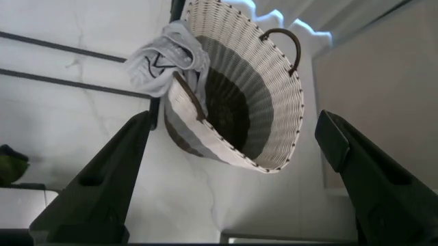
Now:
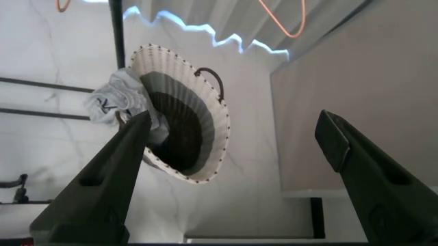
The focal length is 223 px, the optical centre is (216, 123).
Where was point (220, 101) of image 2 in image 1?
[291, 73]
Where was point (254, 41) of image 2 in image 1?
[296, 20]
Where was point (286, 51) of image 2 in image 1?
[328, 34]
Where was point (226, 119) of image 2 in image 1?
[298, 95]
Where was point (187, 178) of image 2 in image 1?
[256, 165]
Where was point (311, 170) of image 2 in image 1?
hidden
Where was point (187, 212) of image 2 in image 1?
[224, 207]
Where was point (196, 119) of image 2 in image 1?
[242, 100]
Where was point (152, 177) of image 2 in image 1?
[187, 165]
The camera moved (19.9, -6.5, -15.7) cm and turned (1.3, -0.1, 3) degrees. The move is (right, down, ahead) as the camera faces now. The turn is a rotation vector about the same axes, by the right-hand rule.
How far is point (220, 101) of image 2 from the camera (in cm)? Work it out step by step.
Match in image 1: (291, 73)
Lens distortion: small
Corrected for the turn = (291, 73) rotated by (-1.3, 0.1, -3) degrees = (288, 74)
Shift in x = 288 - 220 = 68 px
Pixels from centre = 288 - 216 = 72 px
Depth = (focal length * move right - pixels from centre * move ahead) / shift = (223 * 19.9 - 72 * (-15.7)) / 68 = (4437.7 - (-1130.4)) / 68 = 5568.1 / 68 = 81.9 cm
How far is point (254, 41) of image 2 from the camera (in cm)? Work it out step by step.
Match in image 1: (296, 20)
Lens distortion: small
Corrected for the turn = (296, 20) rotated by (-1.3, 0.1, -3) degrees = (290, 22)
Shift in x = 290 - 254 = 36 px
Pixels from centre = 290 - 216 = 74 px
Depth = (focal length * move right - pixels from centre * move ahead) / shift = (223 * 19.9 - 74 * (-15.7)) / 36 = (4437.7 - (-1161.8)) / 36 = 5599.5 / 36 = 155.5 cm
